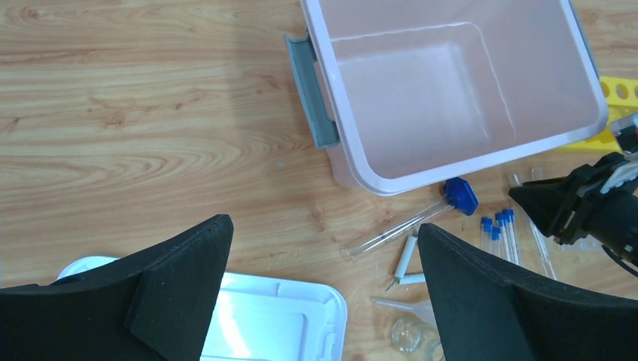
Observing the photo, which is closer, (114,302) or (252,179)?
(114,302)

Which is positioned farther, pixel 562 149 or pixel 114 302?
pixel 562 149

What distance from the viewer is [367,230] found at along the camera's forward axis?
15.98 inches

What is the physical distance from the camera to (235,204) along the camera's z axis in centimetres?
37.5

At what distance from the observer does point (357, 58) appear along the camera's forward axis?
1.425 ft

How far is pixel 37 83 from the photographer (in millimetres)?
346

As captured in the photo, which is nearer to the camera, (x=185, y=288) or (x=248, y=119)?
(x=185, y=288)

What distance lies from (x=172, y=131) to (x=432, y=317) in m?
0.372

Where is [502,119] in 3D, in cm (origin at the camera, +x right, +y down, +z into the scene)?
(24.2, -8.7, 43.8)

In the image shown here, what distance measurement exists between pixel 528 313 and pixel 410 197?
0.366 m

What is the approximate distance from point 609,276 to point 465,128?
31.4 centimetres

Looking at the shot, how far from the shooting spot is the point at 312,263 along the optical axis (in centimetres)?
38.4

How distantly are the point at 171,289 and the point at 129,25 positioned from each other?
1.320 ft

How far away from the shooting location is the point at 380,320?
1.286ft

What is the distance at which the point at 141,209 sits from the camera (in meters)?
0.351

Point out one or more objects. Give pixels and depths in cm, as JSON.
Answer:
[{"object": "bin", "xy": [451, 98], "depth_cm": 46.1}]

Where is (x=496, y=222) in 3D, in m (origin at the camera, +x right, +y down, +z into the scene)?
(0.239, 0.053, 0.449)

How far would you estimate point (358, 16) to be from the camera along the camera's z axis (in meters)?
0.354
